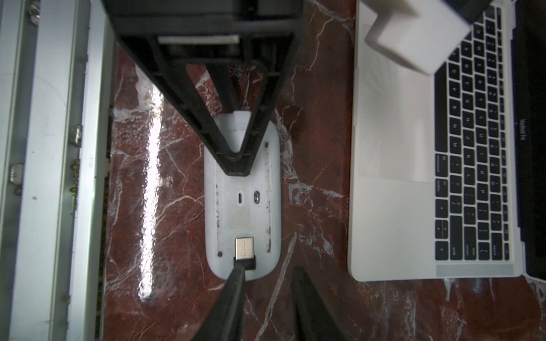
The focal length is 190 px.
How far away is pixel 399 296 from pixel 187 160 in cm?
22.5

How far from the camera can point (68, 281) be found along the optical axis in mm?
126

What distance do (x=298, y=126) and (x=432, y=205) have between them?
152 millimetres

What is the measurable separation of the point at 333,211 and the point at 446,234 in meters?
0.120

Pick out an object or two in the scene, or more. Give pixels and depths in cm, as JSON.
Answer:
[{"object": "metal rail", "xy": [53, 176], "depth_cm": 12.8}, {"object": "white mouse", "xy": [242, 201], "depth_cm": 13.0}, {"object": "receiver", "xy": [239, 249], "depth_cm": 12.8}]

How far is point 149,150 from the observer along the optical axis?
143mm

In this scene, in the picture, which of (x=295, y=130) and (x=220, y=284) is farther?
(x=295, y=130)

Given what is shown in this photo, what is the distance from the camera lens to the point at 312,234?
0.167 meters

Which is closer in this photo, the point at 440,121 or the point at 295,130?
the point at 295,130

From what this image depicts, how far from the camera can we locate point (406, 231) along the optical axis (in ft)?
0.584

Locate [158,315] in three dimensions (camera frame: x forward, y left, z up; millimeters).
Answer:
(137, 78, -99)

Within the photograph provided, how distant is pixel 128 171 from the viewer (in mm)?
139

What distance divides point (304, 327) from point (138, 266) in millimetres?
127

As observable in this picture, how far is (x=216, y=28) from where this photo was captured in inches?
2.38

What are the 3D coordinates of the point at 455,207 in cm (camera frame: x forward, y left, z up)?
(19.3, -19.0, -3.7)

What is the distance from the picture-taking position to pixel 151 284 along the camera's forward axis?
13.7 centimetres

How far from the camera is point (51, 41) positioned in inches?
5.20
